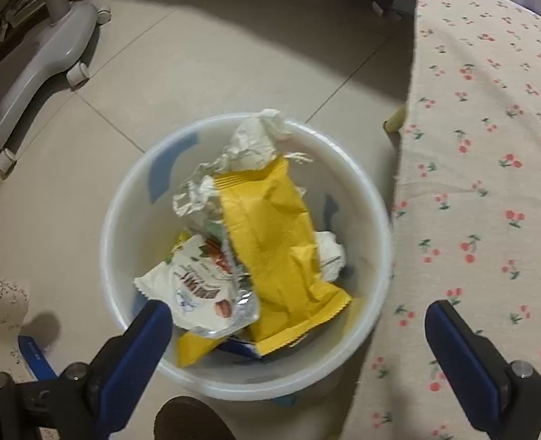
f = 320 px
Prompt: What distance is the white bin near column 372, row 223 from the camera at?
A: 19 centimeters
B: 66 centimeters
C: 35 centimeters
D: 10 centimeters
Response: A

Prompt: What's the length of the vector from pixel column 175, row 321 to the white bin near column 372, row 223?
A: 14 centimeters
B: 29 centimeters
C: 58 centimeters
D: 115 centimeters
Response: A

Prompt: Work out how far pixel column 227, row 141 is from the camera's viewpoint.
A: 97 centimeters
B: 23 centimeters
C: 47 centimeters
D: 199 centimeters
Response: B

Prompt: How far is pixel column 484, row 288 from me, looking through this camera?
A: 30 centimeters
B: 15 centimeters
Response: B

